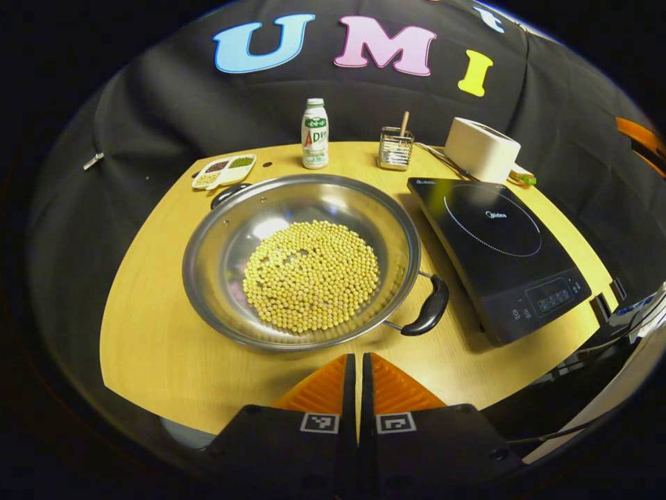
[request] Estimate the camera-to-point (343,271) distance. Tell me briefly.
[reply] It's roughly 27.6 cm from the lens.
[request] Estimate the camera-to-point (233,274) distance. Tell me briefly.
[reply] It's roughly 26.5 cm from the lens.
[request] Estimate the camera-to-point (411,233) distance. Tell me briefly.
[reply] It's roughly 23.8 cm from the lens.
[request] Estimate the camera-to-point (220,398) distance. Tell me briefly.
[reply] It's roughly 16.8 cm from the lens.
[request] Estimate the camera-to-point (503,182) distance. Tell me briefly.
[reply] It's roughly 44.6 cm from the lens.
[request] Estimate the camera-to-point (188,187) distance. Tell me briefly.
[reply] It's roughly 48.0 cm from the lens.
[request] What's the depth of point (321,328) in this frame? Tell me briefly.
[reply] That's 22.6 cm.
